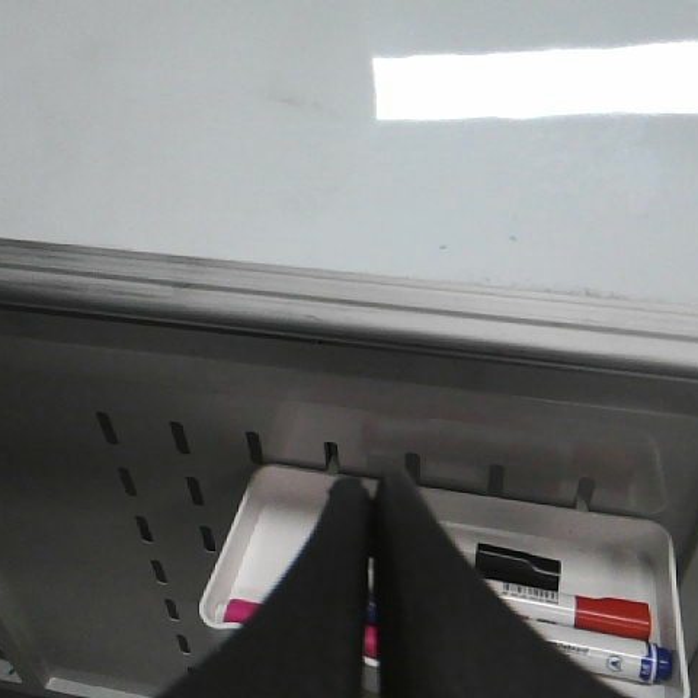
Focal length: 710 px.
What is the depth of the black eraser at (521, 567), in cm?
31.3
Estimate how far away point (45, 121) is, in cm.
25.8
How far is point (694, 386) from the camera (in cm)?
24.6
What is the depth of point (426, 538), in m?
0.090
